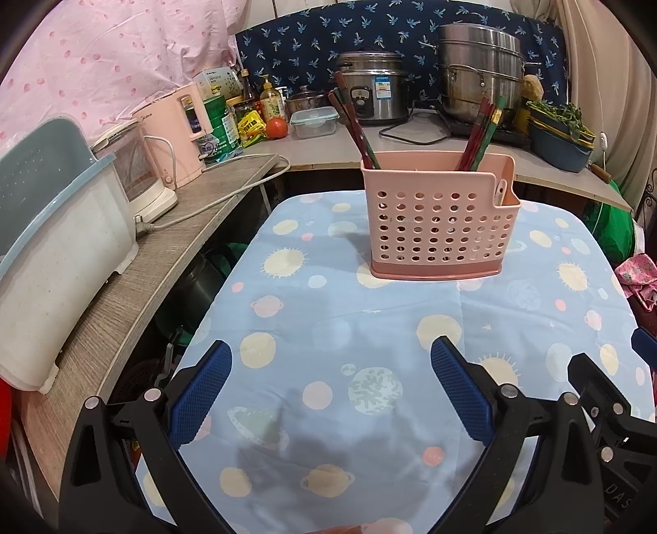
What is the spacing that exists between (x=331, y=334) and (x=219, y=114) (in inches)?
26.54

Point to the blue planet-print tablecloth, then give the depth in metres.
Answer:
[329,329], 0.278 metres

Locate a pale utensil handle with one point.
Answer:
(499,193)

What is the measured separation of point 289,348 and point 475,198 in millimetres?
254

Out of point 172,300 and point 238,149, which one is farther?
point 238,149

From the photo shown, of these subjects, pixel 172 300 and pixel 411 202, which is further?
pixel 172 300

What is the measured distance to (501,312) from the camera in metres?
0.244

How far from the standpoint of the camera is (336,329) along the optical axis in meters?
0.276

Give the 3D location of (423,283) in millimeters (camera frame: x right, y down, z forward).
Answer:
(117, 21, 300)

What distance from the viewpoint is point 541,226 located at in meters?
0.333

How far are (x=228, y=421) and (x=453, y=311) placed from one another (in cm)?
27.4

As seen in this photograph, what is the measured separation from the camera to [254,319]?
0.303 meters

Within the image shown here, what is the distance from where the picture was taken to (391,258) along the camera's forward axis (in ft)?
0.979

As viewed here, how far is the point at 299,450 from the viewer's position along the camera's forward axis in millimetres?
185

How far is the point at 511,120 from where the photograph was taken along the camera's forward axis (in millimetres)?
517

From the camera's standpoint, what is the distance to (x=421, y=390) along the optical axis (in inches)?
8.22

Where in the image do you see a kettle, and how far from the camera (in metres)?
[135, 180], 0.482 metres

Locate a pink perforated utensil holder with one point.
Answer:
(439, 221)

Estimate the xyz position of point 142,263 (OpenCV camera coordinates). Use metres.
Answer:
(-0.297, -0.005, 0.322)

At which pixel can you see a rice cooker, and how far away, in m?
[374,88], 0.614 m

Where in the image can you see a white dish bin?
[53,262]

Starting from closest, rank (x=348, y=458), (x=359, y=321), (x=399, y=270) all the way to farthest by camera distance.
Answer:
(x=348, y=458), (x=359, y=321), (x=399, y=270)

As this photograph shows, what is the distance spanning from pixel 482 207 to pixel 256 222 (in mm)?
570
